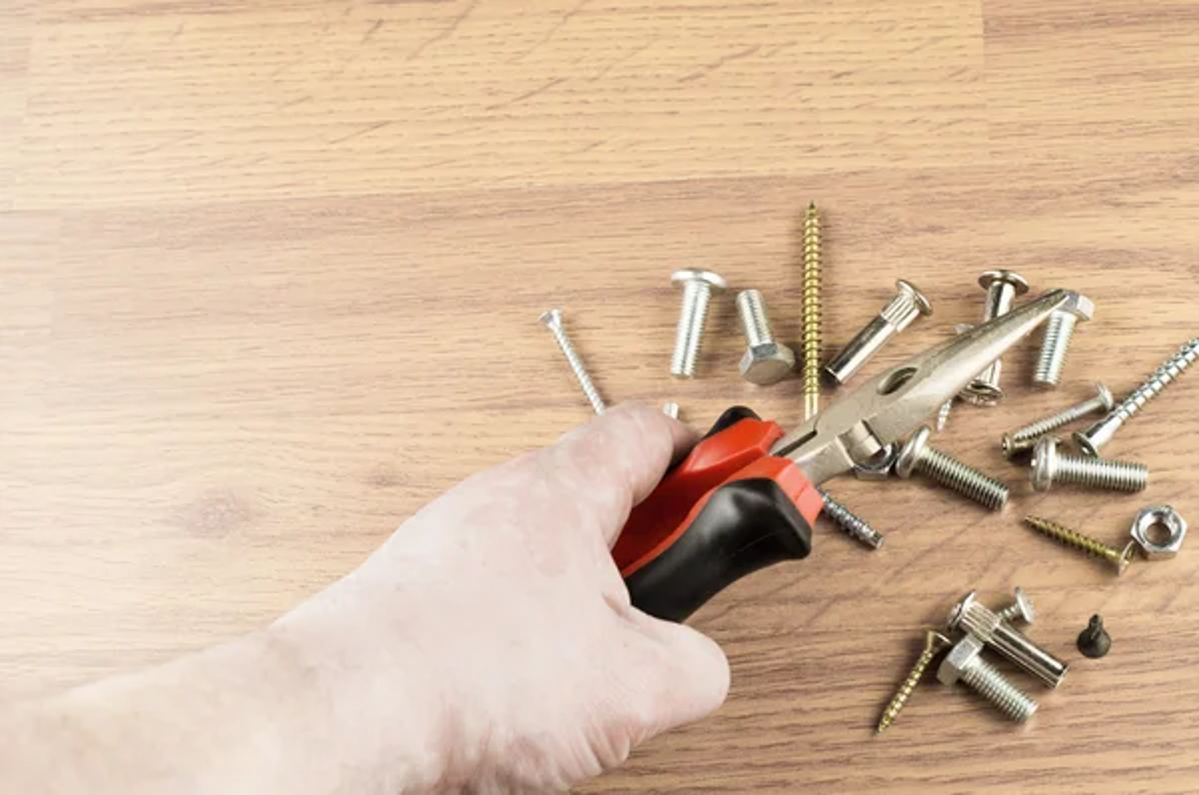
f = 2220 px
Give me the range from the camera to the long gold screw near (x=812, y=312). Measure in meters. 0.521 meters
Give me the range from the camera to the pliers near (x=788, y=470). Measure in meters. 0.443 meters
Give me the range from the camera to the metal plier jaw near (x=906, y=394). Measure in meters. 0.447 meters
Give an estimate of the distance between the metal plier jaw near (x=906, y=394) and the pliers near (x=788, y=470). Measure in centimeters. 2.9 centimeters
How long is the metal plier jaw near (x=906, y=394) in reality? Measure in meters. 0.066 meters
